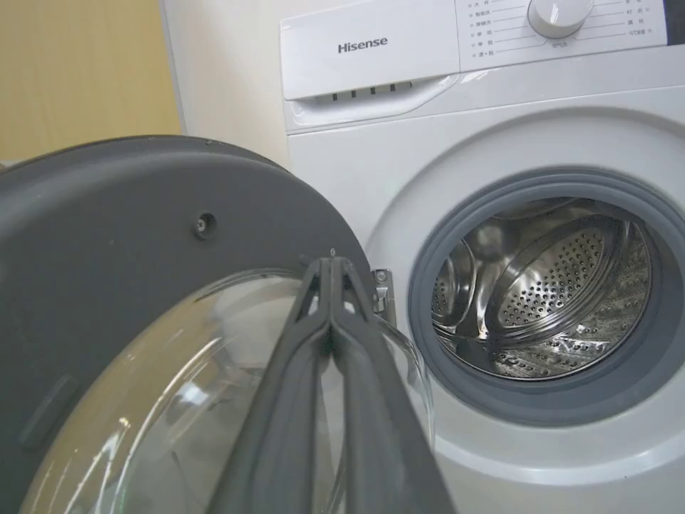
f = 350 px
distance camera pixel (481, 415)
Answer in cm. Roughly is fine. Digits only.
49
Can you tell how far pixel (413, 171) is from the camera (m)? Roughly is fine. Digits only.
0.39
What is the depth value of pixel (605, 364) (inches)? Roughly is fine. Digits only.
18
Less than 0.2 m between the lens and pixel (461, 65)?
nope
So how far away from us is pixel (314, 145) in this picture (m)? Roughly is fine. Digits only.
0.41
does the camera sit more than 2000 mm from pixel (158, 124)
nope
